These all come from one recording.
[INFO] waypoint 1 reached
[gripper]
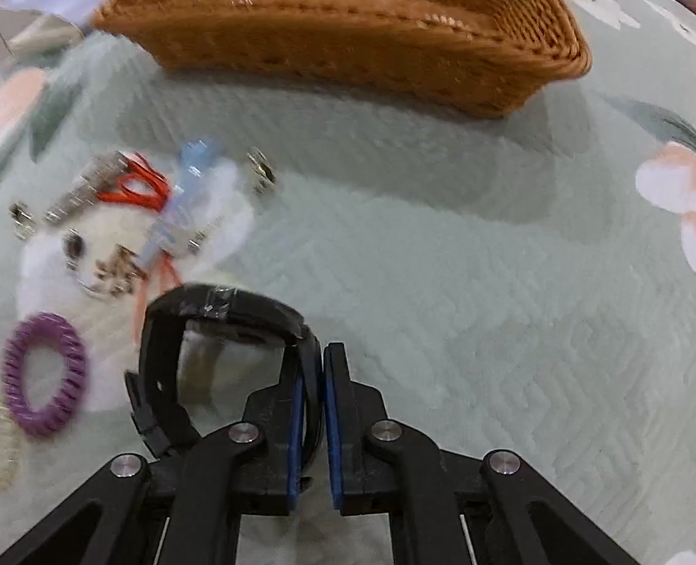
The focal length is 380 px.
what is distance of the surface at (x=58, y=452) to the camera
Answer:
11.2 cm
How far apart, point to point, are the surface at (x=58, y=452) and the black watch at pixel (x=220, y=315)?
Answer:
10.6 cm
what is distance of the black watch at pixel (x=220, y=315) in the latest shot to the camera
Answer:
9.9 cm
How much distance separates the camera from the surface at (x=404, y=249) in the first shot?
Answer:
15.6 cm
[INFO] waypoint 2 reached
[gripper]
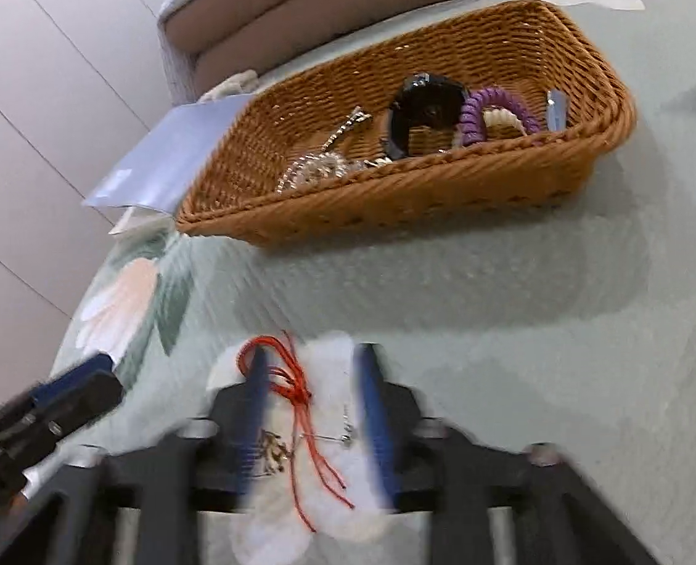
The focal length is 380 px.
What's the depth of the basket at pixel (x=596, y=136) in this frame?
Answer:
12.1 cm
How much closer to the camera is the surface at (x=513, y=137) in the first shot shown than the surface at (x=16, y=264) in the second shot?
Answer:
61.3 cm
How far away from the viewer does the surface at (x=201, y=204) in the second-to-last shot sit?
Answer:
16.4 cm
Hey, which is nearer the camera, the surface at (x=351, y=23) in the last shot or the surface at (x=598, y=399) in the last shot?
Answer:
the surface at (x=598, y=399) in the last shot
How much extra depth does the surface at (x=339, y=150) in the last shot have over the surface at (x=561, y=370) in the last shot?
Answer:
14.1 cm
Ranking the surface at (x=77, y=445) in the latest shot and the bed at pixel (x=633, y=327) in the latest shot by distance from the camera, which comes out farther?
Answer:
the surface at (x=77, y=445) in the latest shot
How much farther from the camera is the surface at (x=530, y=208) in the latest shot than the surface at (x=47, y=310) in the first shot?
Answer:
5.6 cm
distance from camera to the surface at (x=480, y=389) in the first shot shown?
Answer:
13.2 cm
